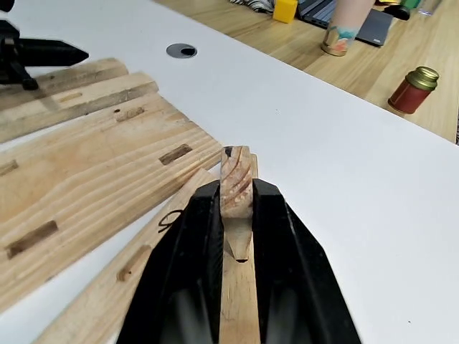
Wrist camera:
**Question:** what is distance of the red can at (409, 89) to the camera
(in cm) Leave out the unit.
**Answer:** 39.0

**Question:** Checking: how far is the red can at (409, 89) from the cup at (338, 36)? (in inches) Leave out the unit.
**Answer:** 7.9

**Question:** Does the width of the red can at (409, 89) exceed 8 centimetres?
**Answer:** No.

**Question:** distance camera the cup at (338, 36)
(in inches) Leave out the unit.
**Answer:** 19.1

